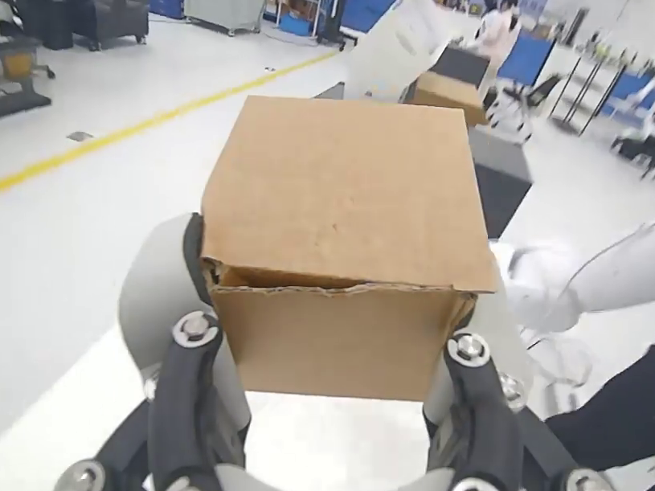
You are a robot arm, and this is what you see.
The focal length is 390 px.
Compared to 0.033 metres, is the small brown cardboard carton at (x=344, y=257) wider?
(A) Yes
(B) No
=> A
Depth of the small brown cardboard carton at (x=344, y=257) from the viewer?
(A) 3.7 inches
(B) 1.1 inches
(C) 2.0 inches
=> A
